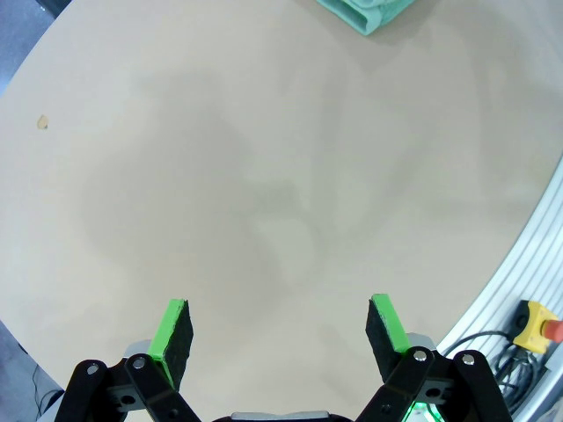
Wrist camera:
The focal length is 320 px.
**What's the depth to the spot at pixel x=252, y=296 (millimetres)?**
about 297 mm

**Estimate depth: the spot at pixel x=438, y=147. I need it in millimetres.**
about 292 mm

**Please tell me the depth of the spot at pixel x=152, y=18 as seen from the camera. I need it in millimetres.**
about 276 mm

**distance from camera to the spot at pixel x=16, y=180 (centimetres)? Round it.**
about 28 cm

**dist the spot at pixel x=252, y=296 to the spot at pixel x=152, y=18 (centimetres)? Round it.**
about 31 cm

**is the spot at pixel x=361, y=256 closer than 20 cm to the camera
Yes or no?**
no

